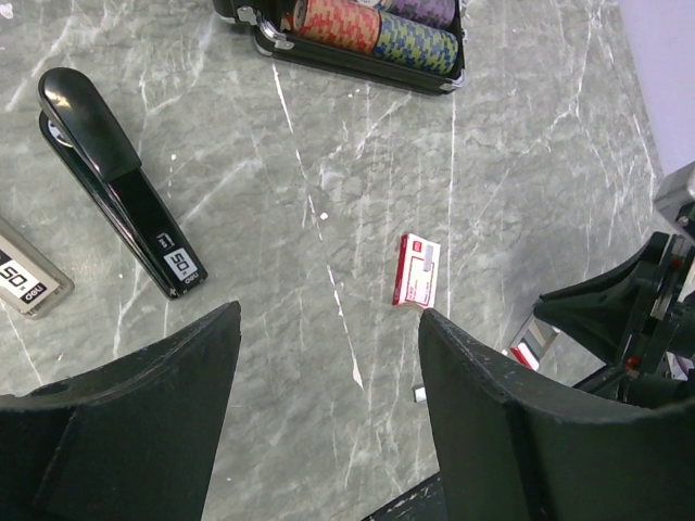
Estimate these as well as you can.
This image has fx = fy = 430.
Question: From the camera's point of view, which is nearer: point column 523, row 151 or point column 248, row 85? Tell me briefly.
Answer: Point column 248, row 85, I think.

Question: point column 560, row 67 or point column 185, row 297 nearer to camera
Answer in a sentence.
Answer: Point column 185, row 297 sits closer.

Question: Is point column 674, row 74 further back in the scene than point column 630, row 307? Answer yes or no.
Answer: Yes.

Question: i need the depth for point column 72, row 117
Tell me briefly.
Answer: Depth: 22.9 cm.

